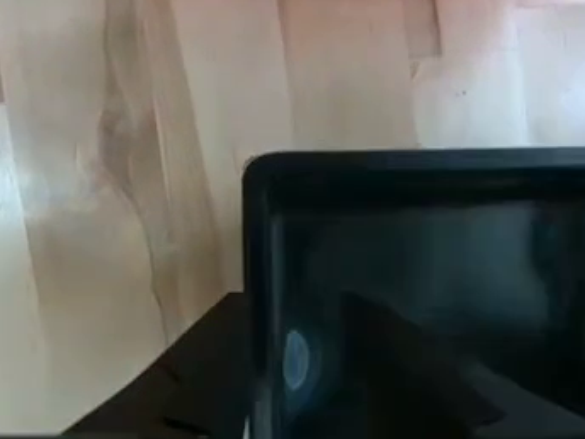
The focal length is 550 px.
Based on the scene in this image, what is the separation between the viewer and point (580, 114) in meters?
0.218

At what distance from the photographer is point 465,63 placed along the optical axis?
20.5 cm

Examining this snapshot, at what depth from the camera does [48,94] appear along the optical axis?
0.166m

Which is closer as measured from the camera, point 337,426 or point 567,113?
point 337,426

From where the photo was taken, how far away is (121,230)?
0.174 meters

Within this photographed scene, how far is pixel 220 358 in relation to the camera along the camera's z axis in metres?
0.077

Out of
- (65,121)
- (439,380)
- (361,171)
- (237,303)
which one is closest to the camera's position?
(439,380)

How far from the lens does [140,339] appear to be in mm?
176

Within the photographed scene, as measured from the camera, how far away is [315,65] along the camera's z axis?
190 millimetres

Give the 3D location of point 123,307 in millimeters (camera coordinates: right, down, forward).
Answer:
(-54, 28, 175)

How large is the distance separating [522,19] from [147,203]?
151 mm

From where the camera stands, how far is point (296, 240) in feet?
0.595

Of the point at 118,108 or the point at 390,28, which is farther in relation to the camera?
the point at 390,28

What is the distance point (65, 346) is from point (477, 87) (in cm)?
16.7

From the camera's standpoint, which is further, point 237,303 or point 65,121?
point 65,121

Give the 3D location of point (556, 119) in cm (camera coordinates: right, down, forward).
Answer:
(9.9, -3.7, 21.6)

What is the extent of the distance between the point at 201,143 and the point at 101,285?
0.182 ft

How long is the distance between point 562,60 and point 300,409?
0.524 feet

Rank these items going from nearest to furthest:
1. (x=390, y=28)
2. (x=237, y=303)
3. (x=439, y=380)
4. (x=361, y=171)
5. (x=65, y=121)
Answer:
(x=439, y=380) → (x=237, y=303) → (x=361, y=171) → (x=65, y=121) → (x=390, y=28)

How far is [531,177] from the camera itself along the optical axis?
164 millimetres

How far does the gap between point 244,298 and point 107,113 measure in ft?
0.320

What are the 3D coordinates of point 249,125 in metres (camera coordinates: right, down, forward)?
(-0.015, -0.031, 0.184)

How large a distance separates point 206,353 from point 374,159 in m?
0.069
